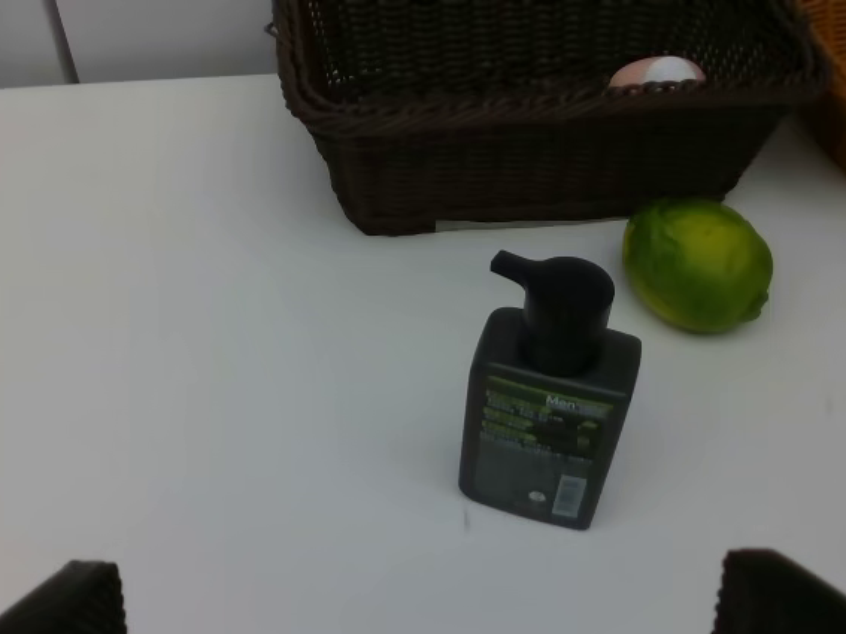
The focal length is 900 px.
1. Using the usual image convention with the origin at the top-left corner, which has a smaller row index: the green citrus or the dark bottle near x=554, y=376?
the green citrus
2. If the photo were flipped upside down, which of the green citrus or the dark bottle near x=554, y=376 would end up nearer the top edge?
the dark bottle
3. On the horizontal interval spanning the centers of the dark bottle near x=554, y=376 and the green citrus, which end, left or right, is the dark bottle near x=554, y=376 at?
left
4. From the wrist camera's view, which side of the green citrus faces away from the gripper: left or right?
right
5. When the dark bottle near x=554, y=376 is dragged toward the photo's centre, which side of it trails, right or left?
right
